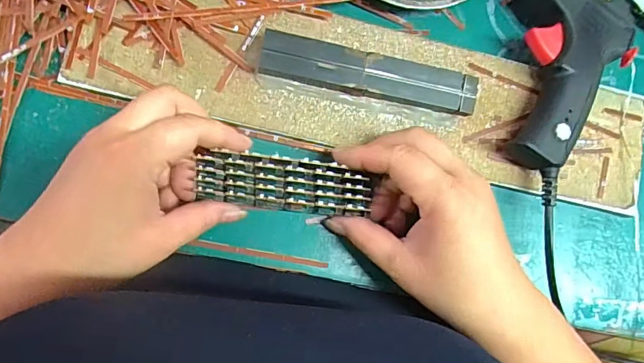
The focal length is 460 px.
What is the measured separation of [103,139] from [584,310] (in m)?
0.329

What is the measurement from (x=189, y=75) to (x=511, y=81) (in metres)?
0.219

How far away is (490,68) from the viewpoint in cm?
32.3

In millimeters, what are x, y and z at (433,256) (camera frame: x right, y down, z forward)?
(60, 40, 247)

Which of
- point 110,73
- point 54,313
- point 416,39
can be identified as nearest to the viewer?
point 54,313

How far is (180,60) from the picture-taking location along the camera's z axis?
288mm

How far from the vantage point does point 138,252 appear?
0.774ft

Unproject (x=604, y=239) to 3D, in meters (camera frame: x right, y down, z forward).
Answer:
(0.205, 0.042, 0.334)

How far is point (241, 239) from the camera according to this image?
29.7 cm

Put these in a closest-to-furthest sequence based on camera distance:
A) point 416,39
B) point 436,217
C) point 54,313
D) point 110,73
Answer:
point 54,313
point 436,217
point 110,73
point 416,39

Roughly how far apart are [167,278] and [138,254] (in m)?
0.064

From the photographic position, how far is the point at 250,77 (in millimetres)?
297

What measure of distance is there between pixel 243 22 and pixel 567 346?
27.4 centimetres

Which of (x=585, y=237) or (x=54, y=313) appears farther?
(x=585, y=237)

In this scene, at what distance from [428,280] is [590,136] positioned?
0.176 metres

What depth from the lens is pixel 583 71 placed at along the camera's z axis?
0.306 m

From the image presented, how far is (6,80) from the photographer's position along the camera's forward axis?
28.2 cm

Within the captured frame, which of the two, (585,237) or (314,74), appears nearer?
(314,74)

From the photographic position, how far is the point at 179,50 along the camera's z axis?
0.940 ft

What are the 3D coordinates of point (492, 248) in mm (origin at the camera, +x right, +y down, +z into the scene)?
(92, 36, 247)

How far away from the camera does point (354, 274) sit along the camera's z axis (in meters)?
0.305

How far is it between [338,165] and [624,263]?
0.743 ft

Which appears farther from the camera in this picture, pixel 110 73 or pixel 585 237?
pixel 585 237
